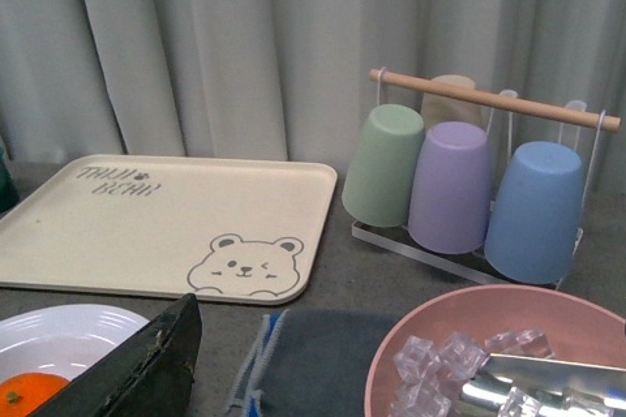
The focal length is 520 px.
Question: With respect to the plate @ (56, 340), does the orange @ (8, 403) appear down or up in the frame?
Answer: Down

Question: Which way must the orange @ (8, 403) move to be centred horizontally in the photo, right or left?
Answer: Right

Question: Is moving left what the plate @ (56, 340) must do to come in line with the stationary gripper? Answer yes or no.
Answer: No

